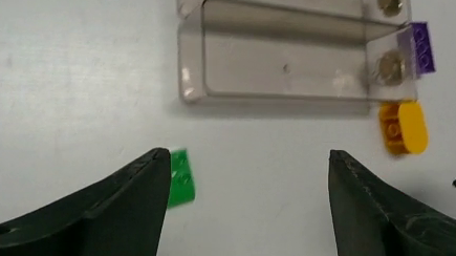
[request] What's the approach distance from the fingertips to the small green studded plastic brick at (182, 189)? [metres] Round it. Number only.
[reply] 0.08
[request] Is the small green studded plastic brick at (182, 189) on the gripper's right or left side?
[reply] left
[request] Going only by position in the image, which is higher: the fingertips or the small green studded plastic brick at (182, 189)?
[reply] the fingertips
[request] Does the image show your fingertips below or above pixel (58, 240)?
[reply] above
